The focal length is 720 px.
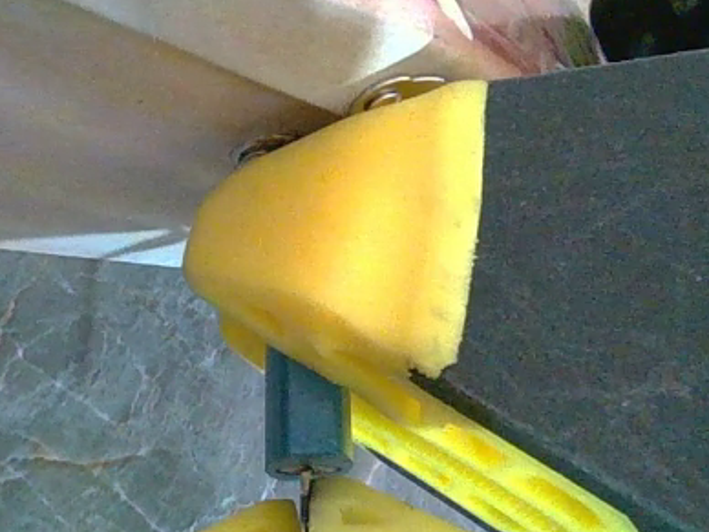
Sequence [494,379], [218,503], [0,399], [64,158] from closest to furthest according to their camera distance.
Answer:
[494,379]
[64,158]
[0,399]
[218,503]

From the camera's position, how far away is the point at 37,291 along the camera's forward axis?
0.128 m

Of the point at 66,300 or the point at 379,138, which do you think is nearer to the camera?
the point at 379,138

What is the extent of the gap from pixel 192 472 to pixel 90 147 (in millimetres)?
77

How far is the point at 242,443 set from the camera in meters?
0.155

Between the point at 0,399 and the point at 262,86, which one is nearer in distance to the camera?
the point at 262,86

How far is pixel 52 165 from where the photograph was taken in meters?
0.095

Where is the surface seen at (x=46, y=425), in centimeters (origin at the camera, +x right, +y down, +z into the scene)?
(-5.4, 2.8, 12.1)

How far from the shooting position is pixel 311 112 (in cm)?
9.3

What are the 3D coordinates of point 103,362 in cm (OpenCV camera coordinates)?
(-4.8, 1.9, 13.4)

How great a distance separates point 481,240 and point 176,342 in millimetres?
92

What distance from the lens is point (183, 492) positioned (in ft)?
0.458

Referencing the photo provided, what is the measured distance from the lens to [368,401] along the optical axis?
8.4 cm

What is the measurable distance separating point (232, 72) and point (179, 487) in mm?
91

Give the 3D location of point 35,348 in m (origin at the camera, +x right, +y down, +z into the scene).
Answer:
(-0.057, 0.015, 0.124)

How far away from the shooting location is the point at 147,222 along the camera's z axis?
0.125m

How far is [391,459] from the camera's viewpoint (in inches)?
4.64

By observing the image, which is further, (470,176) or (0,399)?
(0,399)

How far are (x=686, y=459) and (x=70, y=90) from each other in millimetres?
72

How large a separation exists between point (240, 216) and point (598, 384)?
4.4cm

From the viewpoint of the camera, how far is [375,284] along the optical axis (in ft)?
0.242

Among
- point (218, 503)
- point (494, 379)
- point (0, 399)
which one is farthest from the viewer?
point (218, 503)
